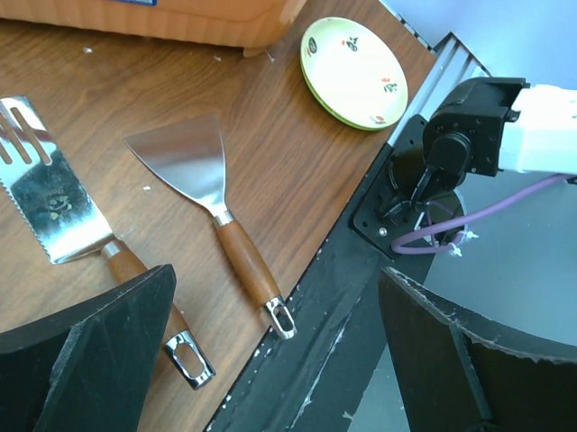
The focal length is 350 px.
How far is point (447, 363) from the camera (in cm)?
8.4
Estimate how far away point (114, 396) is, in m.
0.100
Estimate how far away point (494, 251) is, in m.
0.455
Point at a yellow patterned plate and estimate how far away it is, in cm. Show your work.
Pixel: (353, 74)
Opposite edges: (308, 29), (397, 119)
Size in the image = sqrt((397 - 308)^2 + (119 - 29)^2) = 127 px
Real size: about 15.0 cm
Distance = focal length * real size / size in the image = 350 * 15.0 / 127 = 41.3 cm
